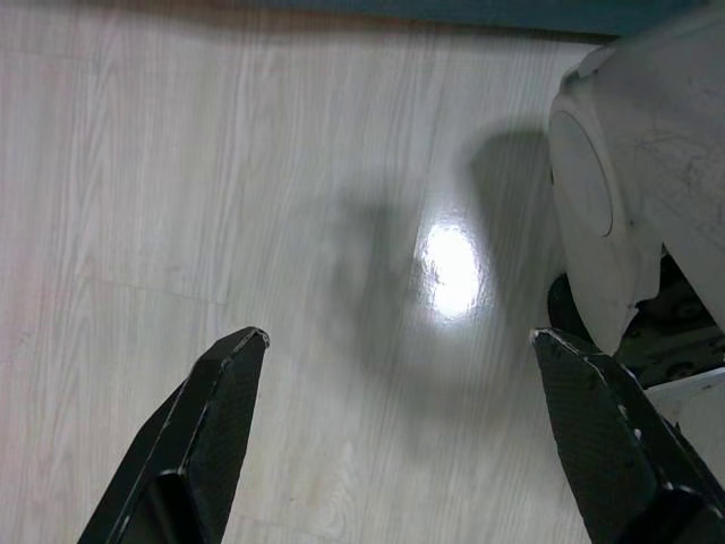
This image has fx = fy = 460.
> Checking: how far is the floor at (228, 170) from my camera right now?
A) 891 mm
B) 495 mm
B) 495 mm
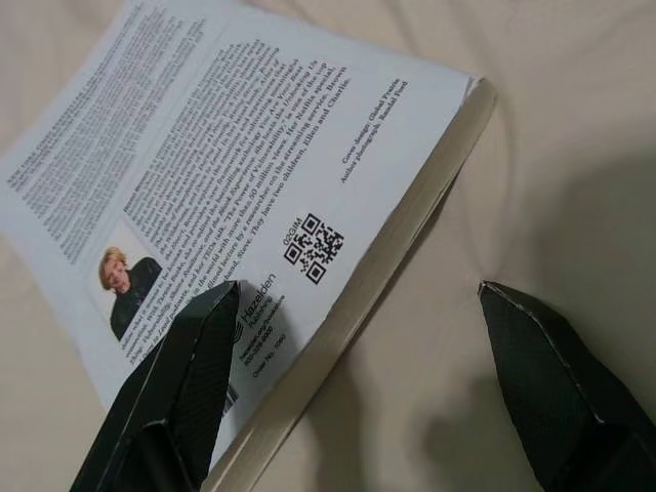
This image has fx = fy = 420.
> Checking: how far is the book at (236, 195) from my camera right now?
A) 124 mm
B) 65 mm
A) 124 mm
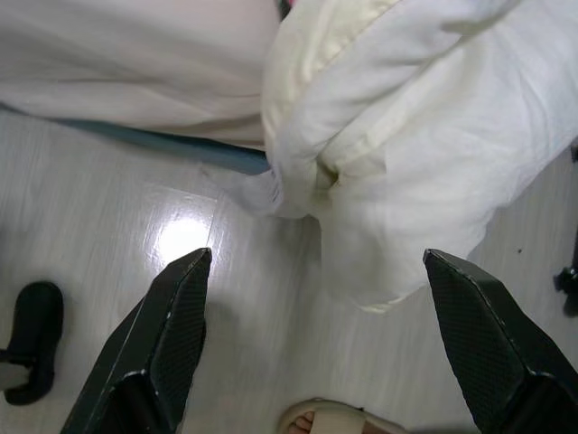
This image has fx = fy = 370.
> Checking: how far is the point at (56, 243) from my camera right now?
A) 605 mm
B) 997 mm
A) 605 mm
